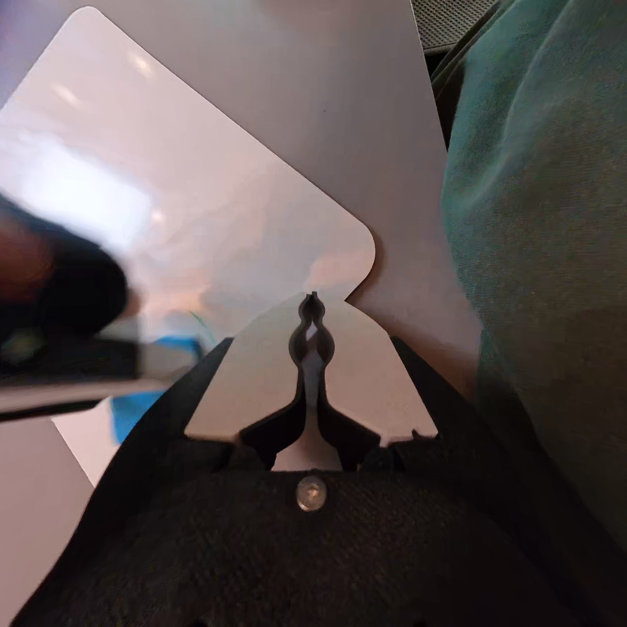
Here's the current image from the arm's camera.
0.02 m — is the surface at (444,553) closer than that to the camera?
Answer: No
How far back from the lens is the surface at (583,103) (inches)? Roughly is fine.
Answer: 3 in
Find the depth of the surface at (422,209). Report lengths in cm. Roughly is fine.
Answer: 14 cm
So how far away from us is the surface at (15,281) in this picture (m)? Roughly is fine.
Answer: 0.06 m
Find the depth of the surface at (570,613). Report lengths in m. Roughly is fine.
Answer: 0.04 m
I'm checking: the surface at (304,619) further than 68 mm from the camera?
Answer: No
